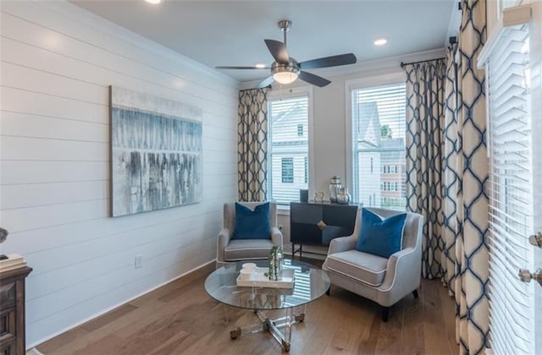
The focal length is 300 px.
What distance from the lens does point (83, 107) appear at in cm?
261

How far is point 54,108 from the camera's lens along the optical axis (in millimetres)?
2395

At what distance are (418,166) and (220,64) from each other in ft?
9.31

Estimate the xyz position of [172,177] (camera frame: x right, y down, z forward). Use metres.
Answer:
(-1.16, 0.00, 3.49)

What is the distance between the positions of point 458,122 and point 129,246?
315 cm

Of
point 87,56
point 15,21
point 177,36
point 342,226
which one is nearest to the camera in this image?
point 15,21

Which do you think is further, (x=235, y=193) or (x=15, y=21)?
(x=235, y=193)

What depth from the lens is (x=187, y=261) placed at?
3.82 meters

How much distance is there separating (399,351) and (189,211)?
2.71m

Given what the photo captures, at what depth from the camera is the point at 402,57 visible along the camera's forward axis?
373cm

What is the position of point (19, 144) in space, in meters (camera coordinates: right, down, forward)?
(-1.85, -0.24, 2.18)

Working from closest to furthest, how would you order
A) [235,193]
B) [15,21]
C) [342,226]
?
[15,21] → [342,226] → [235,193]

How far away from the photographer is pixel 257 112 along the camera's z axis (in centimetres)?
465

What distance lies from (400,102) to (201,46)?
2.58 meters

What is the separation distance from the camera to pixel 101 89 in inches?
109

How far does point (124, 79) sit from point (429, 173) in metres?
3.55

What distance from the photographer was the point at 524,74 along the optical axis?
1187 mm

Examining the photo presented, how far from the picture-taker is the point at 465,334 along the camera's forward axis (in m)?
1.93

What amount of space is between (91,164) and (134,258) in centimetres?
107

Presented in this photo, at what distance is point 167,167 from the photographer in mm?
3418

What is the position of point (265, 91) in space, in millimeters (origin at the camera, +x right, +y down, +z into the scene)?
(-85, -1335, 4609)

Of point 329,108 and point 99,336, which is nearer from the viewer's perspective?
point 99,336
